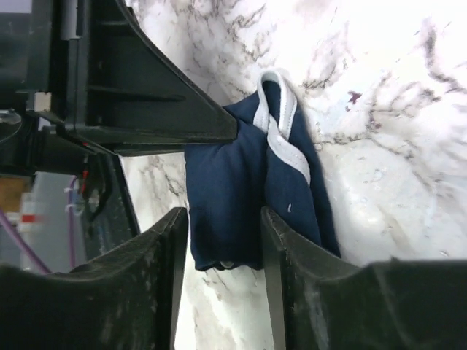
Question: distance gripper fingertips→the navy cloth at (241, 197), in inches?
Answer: Roughly 0.5 inches

